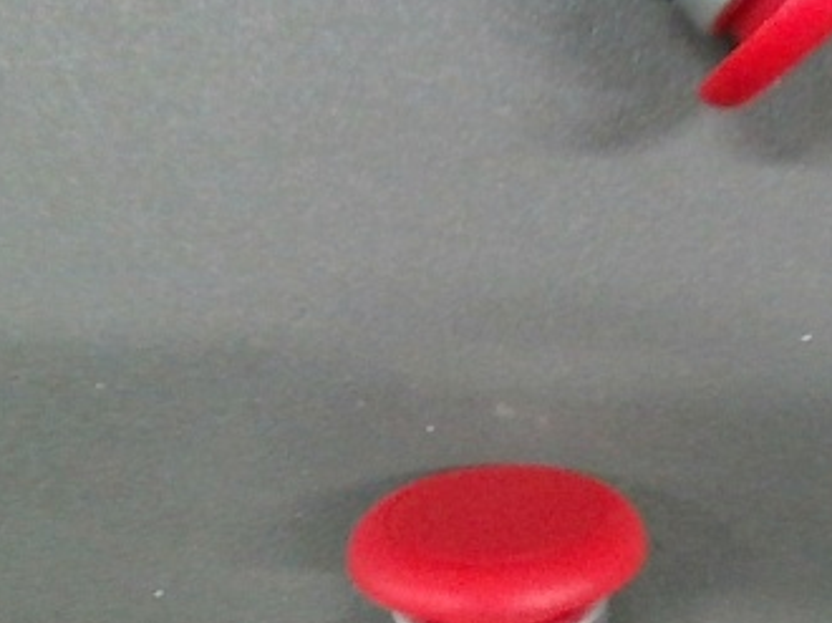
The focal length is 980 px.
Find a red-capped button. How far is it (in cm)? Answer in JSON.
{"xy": [492, 553], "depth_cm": 12.4}
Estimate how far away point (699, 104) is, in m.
0.134
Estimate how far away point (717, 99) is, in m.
0.113
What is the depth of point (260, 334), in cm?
14.3
